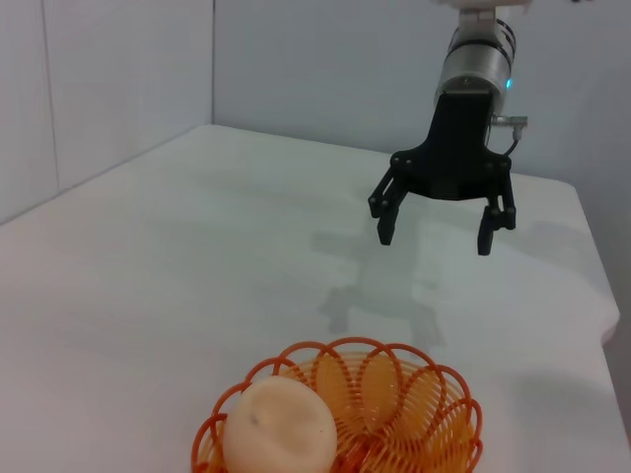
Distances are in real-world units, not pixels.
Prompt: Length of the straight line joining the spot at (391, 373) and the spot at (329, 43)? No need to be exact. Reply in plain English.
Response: My estimate is 61 centimetres.

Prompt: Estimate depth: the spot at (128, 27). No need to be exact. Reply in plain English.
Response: 72 centimetres or so.

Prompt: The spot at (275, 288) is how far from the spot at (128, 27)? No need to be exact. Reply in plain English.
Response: Roughly 39 centimetres.

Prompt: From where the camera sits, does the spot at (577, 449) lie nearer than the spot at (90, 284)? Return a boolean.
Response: true

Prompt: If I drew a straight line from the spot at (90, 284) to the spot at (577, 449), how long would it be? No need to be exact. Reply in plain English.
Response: They're about 39 centimetres apart.

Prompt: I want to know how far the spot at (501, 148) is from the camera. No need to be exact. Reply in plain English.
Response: Looks like 89 centimetres.

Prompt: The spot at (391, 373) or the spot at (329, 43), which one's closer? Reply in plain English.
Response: The spot at (391, 373) is closer.

